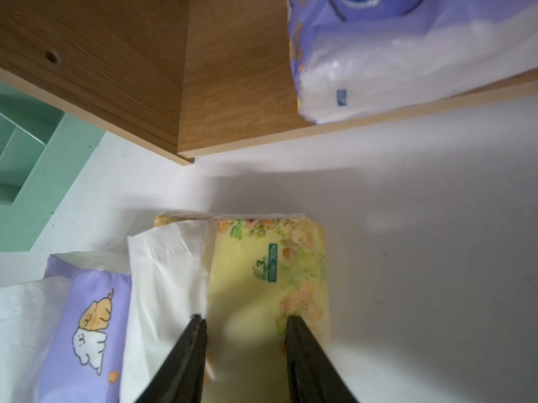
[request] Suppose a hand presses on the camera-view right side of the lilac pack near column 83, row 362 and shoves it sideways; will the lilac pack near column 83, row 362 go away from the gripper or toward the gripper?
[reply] away from the gripper
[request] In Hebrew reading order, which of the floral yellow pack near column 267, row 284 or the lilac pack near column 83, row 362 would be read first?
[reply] the floral yellow pack
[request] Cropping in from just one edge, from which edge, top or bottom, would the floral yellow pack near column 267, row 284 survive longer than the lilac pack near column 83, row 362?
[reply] bottom
